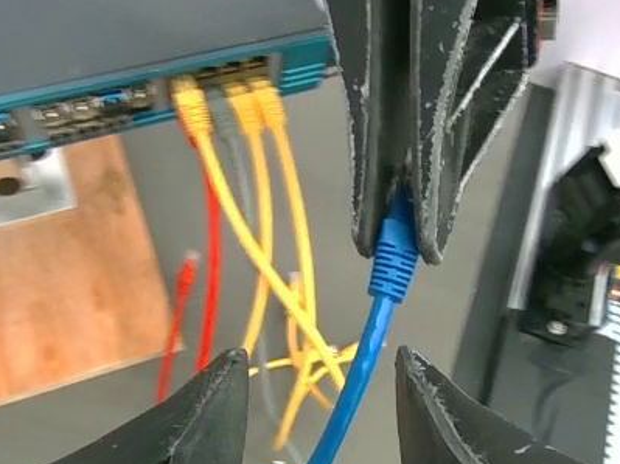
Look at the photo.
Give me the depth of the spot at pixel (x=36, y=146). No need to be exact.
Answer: 32cm.
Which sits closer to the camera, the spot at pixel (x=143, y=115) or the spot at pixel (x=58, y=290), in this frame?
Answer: The nearer one is the spot at pixel (x=143, y=115).
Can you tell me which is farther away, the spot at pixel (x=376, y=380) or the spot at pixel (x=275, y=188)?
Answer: I think the spot at pixel (x=275, y=188).
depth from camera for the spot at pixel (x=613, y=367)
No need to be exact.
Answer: It's about 58cm away.
